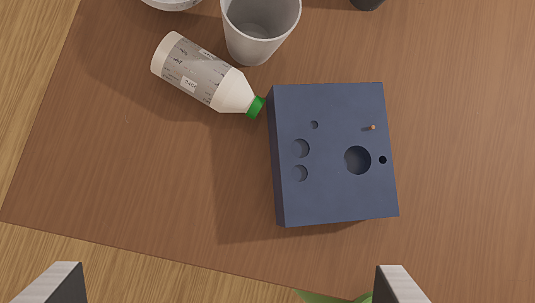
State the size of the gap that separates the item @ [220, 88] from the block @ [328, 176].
About 0.6 cm.
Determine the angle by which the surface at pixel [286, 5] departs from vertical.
About 7 degrees.
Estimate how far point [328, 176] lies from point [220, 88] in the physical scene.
About 17.0 cm.
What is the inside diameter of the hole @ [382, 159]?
About 1.1 cm.
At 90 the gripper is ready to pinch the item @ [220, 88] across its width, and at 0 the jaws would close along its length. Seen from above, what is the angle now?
About 29 degrees.
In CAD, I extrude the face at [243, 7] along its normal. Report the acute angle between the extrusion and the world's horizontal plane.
About 7 degrees.
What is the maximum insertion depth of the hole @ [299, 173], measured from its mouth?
About 0.5 cm.
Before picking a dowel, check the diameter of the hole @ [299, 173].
About 2.1 cm.
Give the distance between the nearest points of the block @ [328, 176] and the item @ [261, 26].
About 4.0 cm.
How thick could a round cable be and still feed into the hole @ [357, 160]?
About 3.7 cm.
